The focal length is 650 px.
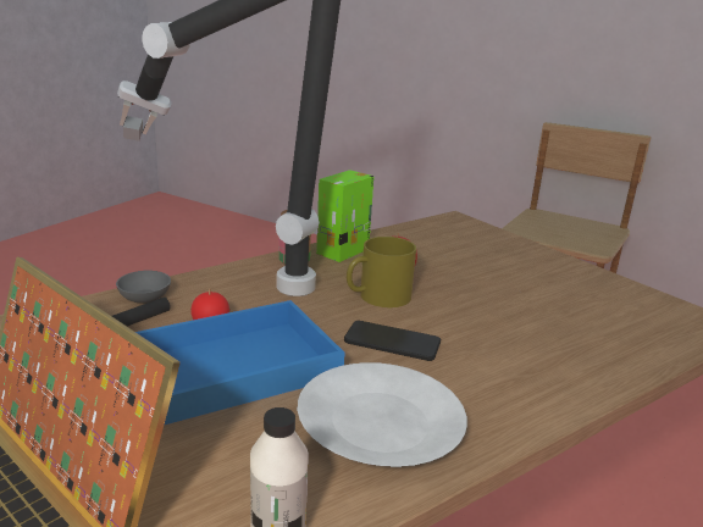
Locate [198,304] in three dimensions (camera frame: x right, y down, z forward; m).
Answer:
(-0.243, 0.065, 1.007)

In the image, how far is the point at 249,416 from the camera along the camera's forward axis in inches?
32.92

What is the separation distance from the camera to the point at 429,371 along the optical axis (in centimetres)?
96.4

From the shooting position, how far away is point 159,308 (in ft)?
3.45

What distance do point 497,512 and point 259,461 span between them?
1.50 metres

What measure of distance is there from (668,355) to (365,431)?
1.733 ft

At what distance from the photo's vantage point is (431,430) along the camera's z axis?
2.724 ft

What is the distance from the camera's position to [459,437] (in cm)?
79.4

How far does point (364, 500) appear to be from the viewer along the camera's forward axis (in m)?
0.72

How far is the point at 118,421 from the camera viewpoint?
0.62 metres

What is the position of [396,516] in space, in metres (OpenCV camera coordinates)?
(0.047, 0.271, 0.700)

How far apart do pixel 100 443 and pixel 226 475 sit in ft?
0.52

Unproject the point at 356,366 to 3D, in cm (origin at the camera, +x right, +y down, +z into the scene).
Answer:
(0.7, 14.7, 92.3)

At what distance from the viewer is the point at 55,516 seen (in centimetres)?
64.2

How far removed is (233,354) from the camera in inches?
37.98

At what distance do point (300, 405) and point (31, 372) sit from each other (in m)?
0.33
